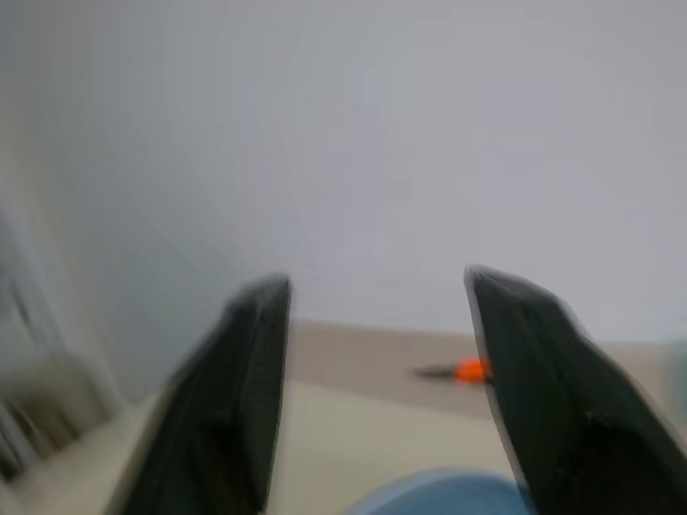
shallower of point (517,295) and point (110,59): point (517,295)
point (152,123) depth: 33.4 inches
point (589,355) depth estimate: 2.5 inches
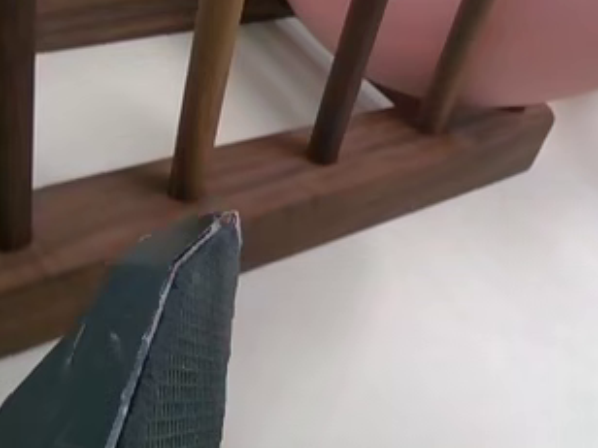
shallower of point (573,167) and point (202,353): point (202,353)
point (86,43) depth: 9.1 inches
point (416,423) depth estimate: 6.3 inches
